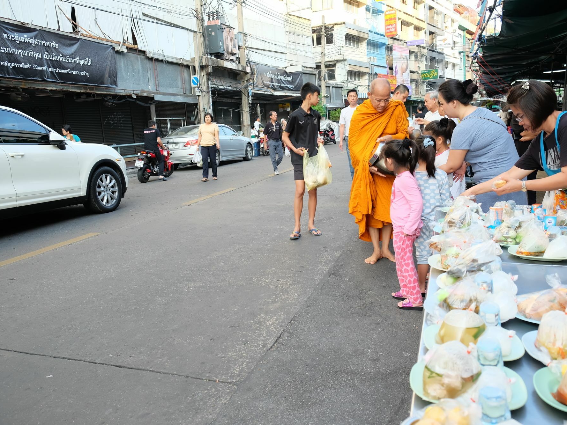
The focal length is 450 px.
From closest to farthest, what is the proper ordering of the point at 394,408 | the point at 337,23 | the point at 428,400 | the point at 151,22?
1. the point at 428,400
2. the point at 394,408
3. the point at 151,22
4. the point at 337,23

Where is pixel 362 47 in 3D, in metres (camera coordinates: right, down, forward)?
(7.22, -15.06, 40.93)

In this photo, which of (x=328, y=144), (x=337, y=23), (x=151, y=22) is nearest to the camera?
(x=151, y=22)

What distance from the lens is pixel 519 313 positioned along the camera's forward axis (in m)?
1.52

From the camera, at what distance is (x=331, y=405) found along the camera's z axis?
2.27 meters

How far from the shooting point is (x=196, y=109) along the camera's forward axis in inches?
823

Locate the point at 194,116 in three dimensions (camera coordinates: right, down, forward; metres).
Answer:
(-4.13, -4.43, 20.96)

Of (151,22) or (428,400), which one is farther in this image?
(151,22)

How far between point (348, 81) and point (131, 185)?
3024 cm

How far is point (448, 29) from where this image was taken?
6071 cm

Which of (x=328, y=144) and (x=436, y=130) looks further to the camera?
(x=328, y=144)

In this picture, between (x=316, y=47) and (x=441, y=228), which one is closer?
(x=441, y=228)

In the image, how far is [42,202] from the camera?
6493mm

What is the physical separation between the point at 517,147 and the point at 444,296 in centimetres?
501

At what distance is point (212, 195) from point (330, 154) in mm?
10155

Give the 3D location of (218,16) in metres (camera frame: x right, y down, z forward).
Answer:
(-3.06, -9.30, 21.38)

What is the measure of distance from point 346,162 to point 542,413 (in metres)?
13.7

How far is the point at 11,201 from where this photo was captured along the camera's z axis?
6025 mm

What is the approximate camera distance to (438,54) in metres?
56.6

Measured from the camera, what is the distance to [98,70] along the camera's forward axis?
14.6m

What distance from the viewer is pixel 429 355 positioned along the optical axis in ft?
3.91

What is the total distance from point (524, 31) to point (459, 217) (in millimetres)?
5564

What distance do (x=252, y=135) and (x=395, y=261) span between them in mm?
18340
